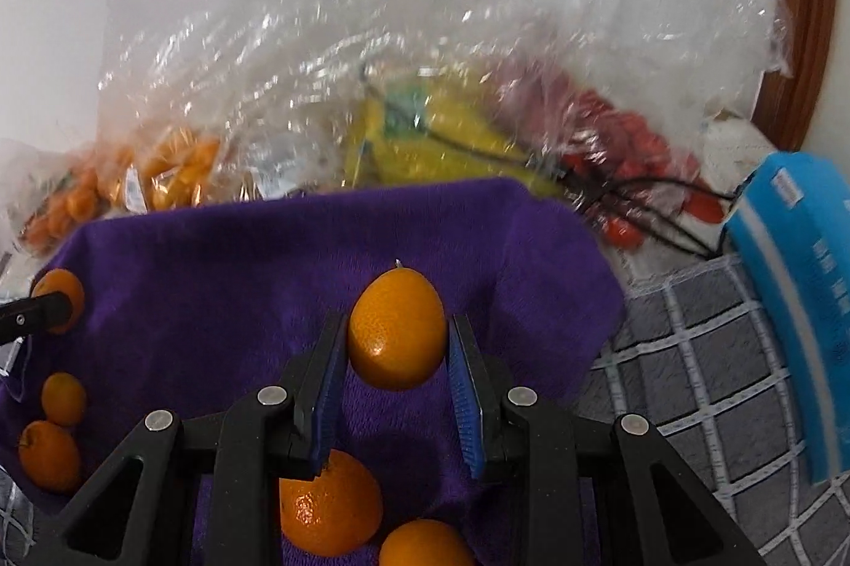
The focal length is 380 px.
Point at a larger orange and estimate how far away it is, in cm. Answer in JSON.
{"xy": [398, 330], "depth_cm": 10.5}
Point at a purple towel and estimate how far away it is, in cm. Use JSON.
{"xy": [200, 302], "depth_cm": 20.3}
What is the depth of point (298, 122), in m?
0.221
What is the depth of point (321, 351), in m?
0.096
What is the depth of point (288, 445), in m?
0.067
